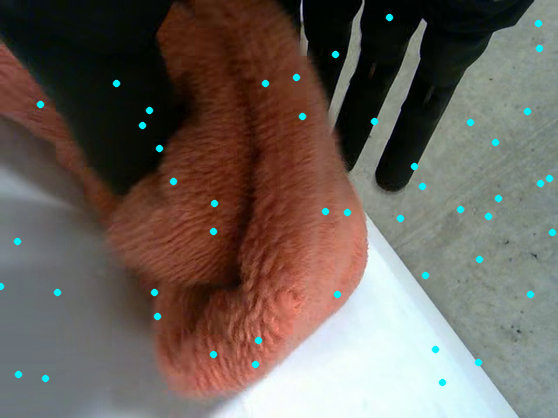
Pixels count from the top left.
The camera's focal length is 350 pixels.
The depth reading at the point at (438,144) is 62.9 cm.
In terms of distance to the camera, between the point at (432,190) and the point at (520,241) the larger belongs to the point at (432,190).
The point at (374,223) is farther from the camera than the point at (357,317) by 41.0 cm.
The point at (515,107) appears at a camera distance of 57.3 cm.
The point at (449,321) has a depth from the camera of 56.7 cm.
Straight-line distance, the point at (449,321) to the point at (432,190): 22.8 cm.
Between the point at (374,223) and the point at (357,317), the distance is 43.3 cm.
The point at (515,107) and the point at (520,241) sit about 22.6 cm from each other.
